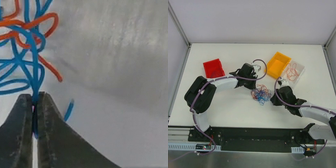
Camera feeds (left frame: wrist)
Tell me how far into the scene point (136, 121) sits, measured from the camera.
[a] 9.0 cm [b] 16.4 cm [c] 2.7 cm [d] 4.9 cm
b
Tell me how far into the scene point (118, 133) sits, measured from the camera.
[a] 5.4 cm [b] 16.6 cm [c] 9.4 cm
b
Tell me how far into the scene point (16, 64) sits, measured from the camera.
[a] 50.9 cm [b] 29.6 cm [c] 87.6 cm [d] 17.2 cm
d
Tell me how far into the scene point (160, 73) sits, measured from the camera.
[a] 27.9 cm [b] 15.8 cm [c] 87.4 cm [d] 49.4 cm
b
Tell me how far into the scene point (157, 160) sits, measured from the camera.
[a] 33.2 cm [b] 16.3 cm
b
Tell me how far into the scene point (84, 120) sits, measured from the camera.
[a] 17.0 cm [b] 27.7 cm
a
